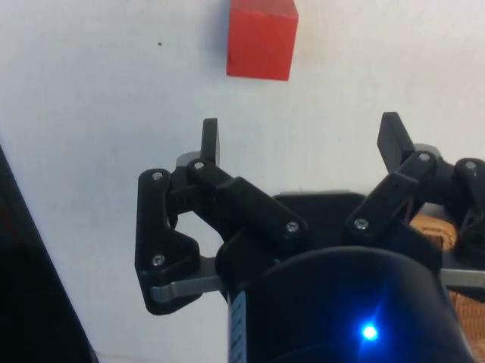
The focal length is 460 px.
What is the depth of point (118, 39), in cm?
38.0
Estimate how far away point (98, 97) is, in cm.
41.2
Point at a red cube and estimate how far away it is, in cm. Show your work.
Position in the image: (263, 26)
Endpoints: (229, 36), (294, 40)
Apparent size = √((294 - 229)² + (40 - 36)²) = 65 px
Actual size ≈ 4.5 cm
Distance from the camera = focal length · actual size / apparent size = 460 · 4.5 / 65 = 31.8 cm
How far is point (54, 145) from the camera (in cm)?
44.4
